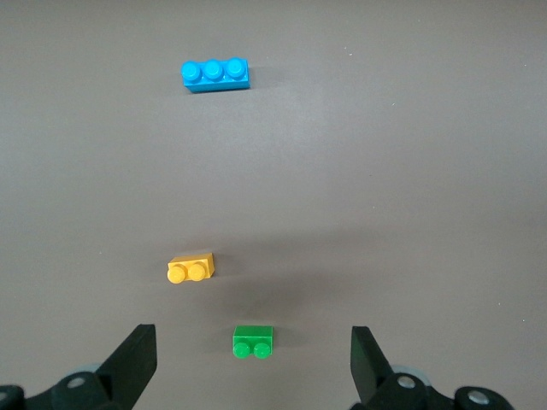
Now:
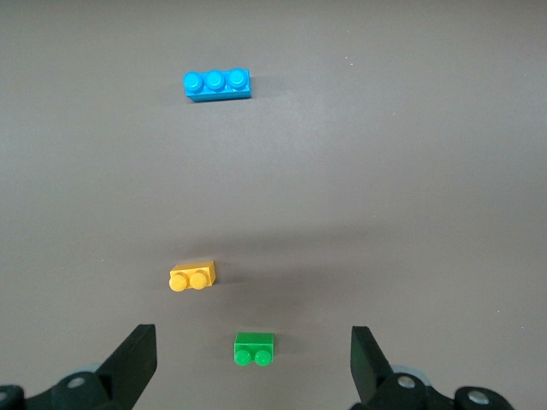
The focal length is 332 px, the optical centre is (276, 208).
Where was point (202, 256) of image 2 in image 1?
[201, 248]
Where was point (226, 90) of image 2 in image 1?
[224, 80]
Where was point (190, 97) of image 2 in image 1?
[188, 87]
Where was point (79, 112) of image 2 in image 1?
[77, 103]
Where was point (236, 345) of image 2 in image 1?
[235, 338]
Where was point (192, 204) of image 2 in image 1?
[191, 196]
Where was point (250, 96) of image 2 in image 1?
[249, 86]
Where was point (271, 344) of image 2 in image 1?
[270, 337]
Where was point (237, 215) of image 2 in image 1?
[235, 207]
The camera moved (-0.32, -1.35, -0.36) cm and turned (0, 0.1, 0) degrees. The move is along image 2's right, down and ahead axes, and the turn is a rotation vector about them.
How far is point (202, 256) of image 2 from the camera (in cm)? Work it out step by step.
In image 1: (201, 248)
Lens distortion: small
Corrected for the turn = (201, 248) rotated by (0, -0.1, 0) degrees = (200, 248)
Shift in y = 248 - 256 = -8 px, too small to triangulate
Estimated depth ≈ 55.0 cm
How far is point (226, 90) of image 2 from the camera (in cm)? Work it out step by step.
In image 1: (224, 80)
Lens distortion: small
Corrected for the turn = (224, 80) rotated by (0, -0.1, 0) degrees = (223, 80)
Shift in y = 80 - 90 = -10 px
Pixels from centre = 80 - 208 = -128 px
Depth = (focal length × move down - pixels from centre × move ahead) / shift = (332 × (-1.35) - (-128) × (-0.36)) / (-10) = (-448.2 - 46.08) / (-10) = -494.28 / (-10) = 49.4 cm
